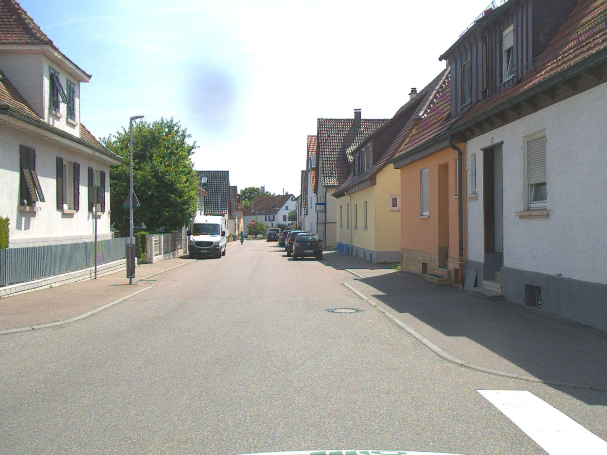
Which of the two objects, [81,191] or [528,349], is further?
[81,191]

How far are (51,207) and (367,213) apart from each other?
15.8 meters

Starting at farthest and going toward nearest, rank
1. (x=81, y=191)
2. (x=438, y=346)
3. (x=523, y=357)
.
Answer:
1. (x=81, y=191)
2. (x=438, y=346)
3. (x=523, y=357)

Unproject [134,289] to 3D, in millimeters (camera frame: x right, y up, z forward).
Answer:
(-4675, -1627, 17176)

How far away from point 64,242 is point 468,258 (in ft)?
45.0

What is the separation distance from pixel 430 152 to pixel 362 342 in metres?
9.86

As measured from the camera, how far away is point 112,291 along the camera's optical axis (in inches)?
644

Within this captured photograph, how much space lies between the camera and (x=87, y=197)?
79.6ft

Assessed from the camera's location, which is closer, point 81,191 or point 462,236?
point 462,236

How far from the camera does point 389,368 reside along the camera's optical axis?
687cm

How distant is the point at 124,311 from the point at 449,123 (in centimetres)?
961

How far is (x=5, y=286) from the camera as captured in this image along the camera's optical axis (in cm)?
1478

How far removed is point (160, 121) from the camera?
131 feet

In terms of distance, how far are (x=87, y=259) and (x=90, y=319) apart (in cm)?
1016

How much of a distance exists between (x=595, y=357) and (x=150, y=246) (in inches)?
1063

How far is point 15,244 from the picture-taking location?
17.2 m

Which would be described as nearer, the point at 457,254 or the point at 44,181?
the point at 457,254

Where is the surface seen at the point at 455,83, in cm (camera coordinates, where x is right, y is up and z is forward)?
(435, 393, 1740)

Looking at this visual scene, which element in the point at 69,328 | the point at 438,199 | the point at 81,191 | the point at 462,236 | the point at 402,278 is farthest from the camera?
the point at 81,191

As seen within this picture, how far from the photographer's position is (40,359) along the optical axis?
7642mm

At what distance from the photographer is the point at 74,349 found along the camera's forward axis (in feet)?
26.7

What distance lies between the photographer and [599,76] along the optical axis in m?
8.73

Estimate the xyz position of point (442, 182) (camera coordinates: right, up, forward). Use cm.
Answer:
(398, 123, 1732)
